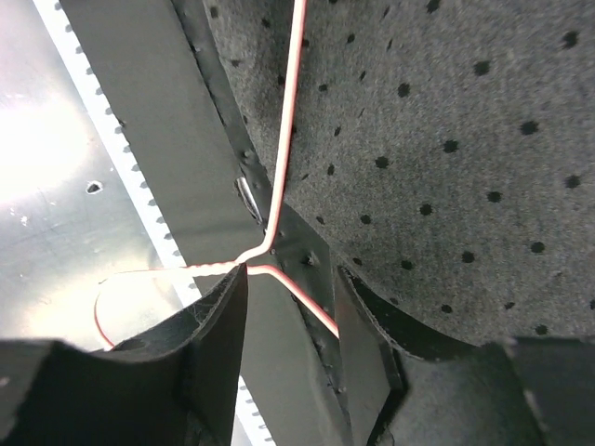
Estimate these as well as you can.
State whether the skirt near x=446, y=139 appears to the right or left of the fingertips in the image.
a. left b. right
b
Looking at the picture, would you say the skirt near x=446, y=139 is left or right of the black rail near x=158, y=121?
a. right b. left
a
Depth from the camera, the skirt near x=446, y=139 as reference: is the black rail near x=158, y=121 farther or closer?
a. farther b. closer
a
